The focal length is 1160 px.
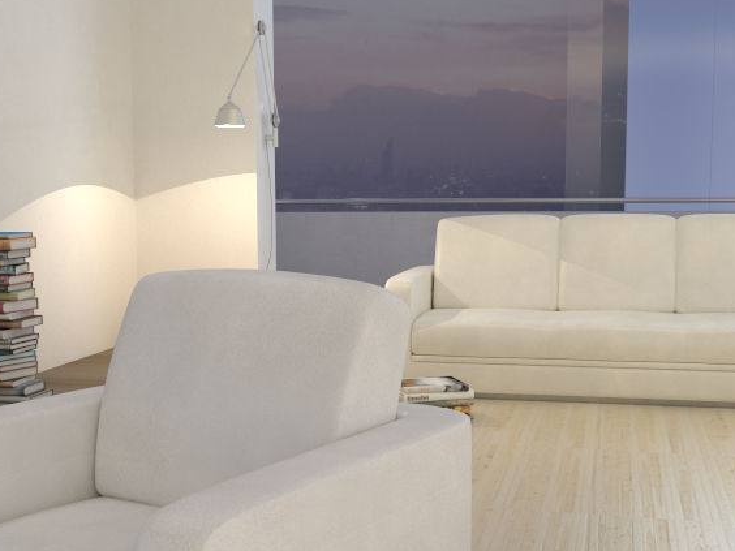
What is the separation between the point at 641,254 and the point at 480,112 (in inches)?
344

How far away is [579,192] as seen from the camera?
8452 mm

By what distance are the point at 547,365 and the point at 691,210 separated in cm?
332

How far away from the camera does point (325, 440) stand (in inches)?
83.6

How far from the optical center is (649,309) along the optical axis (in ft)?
19.2

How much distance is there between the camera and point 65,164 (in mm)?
5590

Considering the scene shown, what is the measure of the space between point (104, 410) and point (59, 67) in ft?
11.4

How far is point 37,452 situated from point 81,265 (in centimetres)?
355

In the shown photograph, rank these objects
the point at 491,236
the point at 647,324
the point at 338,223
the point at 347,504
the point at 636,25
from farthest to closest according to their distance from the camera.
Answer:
the point at 338,223
the point at 636,25
the point at 491,236
the point at 647,324
the point at 347,504

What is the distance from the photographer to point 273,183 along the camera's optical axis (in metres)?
6.55

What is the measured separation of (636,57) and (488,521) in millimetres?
5501

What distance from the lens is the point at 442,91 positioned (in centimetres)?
1414

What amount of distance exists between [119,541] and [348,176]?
11682mm

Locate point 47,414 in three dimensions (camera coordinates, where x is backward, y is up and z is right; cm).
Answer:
(-234, -29, -66)

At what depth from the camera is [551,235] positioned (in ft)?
19.8

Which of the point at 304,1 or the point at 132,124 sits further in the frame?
the point at 304,1

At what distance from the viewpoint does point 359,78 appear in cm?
1360

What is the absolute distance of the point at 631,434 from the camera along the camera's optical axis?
4.75 m

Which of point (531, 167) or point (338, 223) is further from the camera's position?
point (531, 167)

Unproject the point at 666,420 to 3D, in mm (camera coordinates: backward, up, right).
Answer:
(-5038, -627, 1291)

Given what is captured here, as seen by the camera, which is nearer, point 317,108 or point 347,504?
point 347,504

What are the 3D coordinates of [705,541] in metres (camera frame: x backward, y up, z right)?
(-3.35, -0.77, 0.97)

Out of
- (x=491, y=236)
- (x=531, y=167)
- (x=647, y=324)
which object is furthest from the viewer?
(x=531, y=167)
